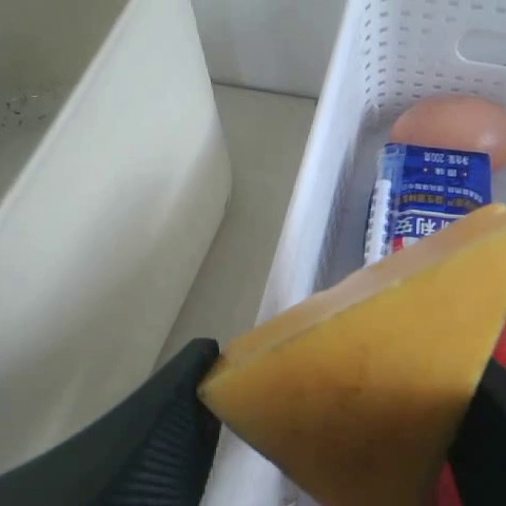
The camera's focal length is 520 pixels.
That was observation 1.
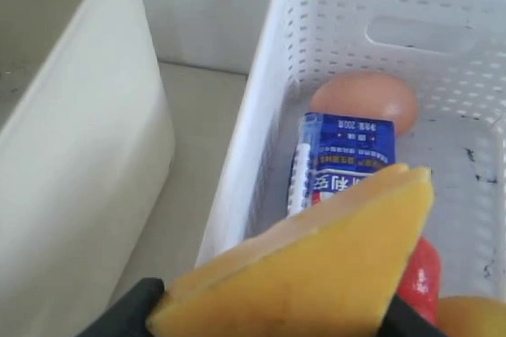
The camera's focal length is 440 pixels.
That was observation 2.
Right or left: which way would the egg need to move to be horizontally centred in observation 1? left
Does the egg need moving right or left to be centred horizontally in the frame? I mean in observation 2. left
